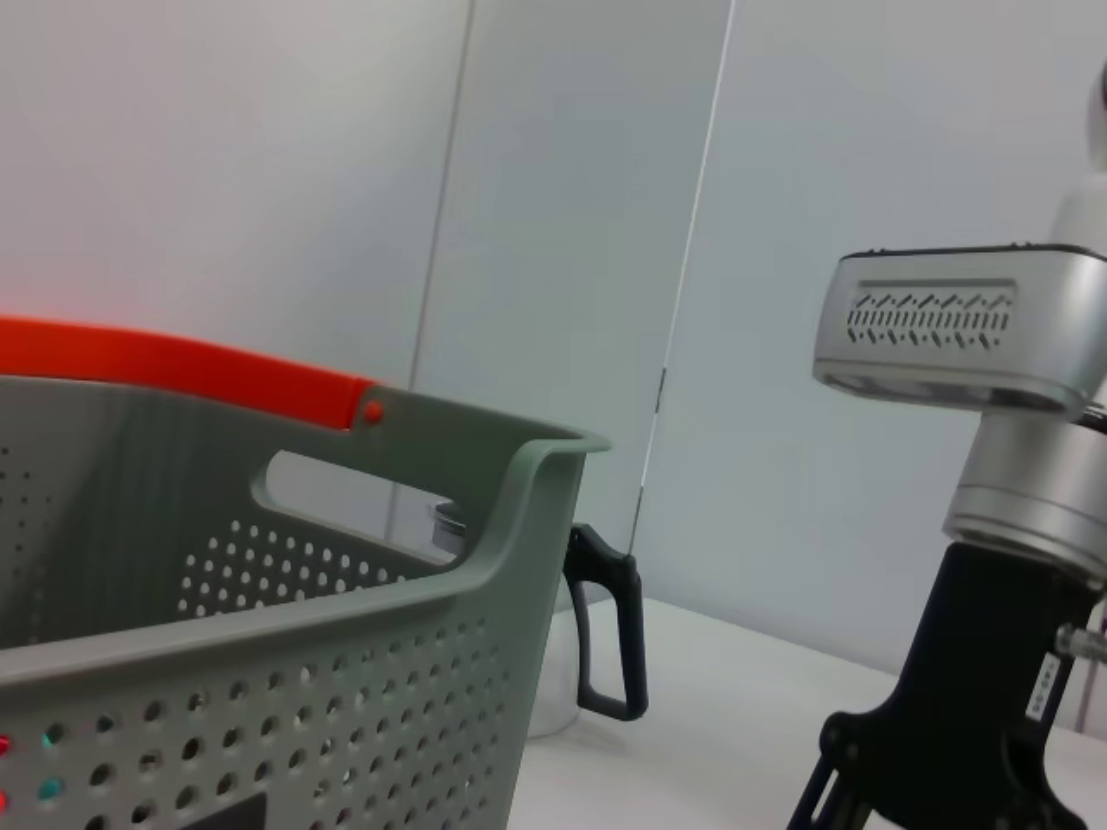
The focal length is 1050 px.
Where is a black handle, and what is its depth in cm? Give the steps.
Location: (594, 561)
Edges: (600, 537), (612, 716)
Size in the image = √((612 − 600)² + (716 − 537)²) = 179 px
True size ≈ 10.2 cm
Distance = focal length × true size / size in the image = 1050 × 10.2 / 179 = 59.8 cm
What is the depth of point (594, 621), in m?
0.84
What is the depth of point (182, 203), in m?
0.49
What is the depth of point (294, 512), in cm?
45.3
